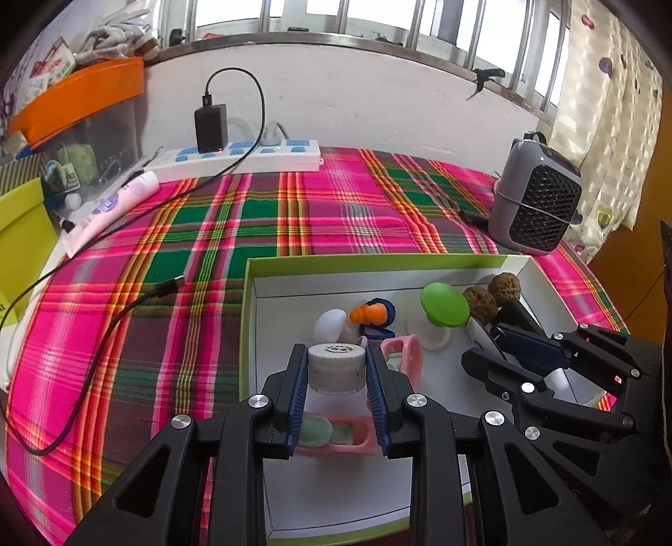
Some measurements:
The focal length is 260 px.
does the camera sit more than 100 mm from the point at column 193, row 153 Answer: yep
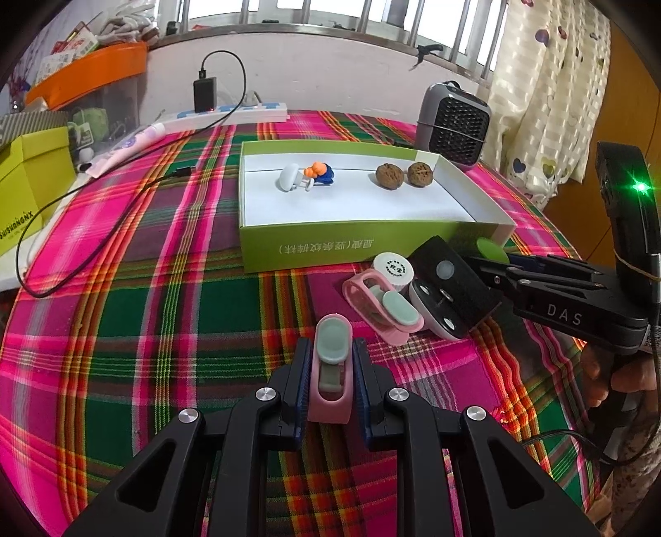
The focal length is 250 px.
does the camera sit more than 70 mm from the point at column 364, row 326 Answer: yep
